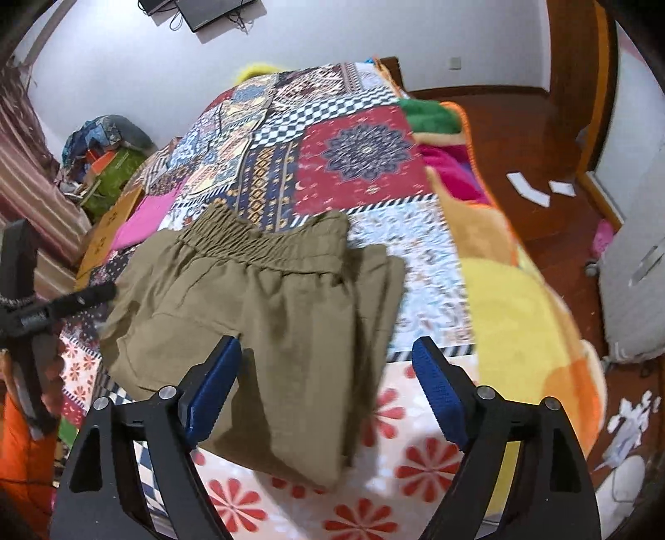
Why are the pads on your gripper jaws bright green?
They aren't green; the pads on my jaws are blue.
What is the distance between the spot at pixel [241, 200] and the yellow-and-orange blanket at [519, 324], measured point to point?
13.5 in
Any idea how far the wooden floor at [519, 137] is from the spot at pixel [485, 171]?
17.2 in
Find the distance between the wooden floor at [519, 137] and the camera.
36.4 in
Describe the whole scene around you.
I'm looking at a bed with a patchwork cover, where an olive-brown garment with a gathered waistband is spread out and a yellow-and-orange blanket lies along the right side. Another black gripper device and an orange sleeve show at the left, near a pile of items and a curtain. Beyond the bed are a pale wall and a reddish-brown floor with a few white pieces scattered on it.
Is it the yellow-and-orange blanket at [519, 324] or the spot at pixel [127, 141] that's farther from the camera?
the spot at pixel [127, 141]
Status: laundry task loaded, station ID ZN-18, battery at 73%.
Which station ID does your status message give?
The station ID is ZN-18.
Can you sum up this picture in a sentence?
A pair of olive-brown shorts with an elastic waistband lies on a bed with a colourful patchwork cover, with my gripper's blue-padded jaws in front of it.
